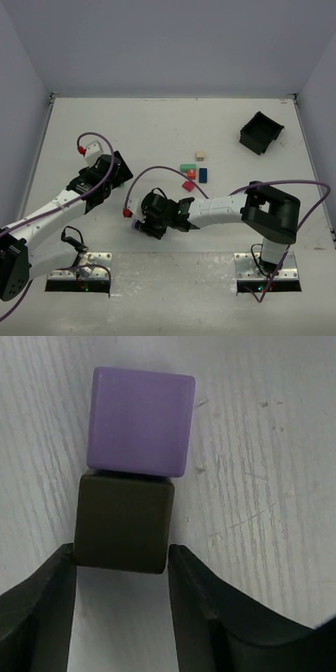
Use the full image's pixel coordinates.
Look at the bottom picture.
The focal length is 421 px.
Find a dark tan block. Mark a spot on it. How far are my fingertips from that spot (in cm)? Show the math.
Where the fingertips would meet: at (124, 543), depth ≈ 14.9 cm
Dark tan block: at (123, 518), depth ≈ 12.9 cm
Ahead = object depth − fingertip depth = 12.9 − 14.9 = -2.0 cm
Right of the fingertips ≈ 0.0 cm
Down from the fingertips ≈ -1.0 cm
Straight-line distance = √(ahead² + right² + down²) = √((-2.0)² + 0.0² + (-1.0)²) = 2.2 cm
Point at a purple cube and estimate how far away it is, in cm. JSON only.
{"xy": [140, 422], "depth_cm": 12.1}
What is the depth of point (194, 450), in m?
0.15
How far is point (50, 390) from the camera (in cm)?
14.7
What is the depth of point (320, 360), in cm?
14.2
